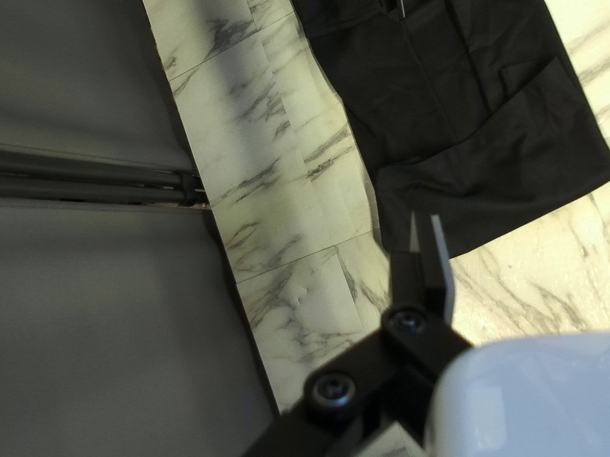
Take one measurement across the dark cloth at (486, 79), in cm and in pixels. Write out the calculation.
Physical span ≈ 25.7 cm
Endpoints: (352, 130), (564, 50)
Span in pixels = sqrt((564 - 352)^2 + (130 - 50)^2) = 227 px
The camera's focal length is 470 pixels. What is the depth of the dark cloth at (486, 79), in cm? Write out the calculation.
Depth = focal length * physical span / span in pixels = 470 * 25.7 / 227 = 53.2 cm
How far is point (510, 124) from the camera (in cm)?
51.9
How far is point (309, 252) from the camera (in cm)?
61.8
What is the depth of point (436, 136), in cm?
54.6
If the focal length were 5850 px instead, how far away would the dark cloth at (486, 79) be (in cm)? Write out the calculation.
Depth = focal length * physical span / span in pixels = 5850 * 25.7 / 227 = 662.3 cm
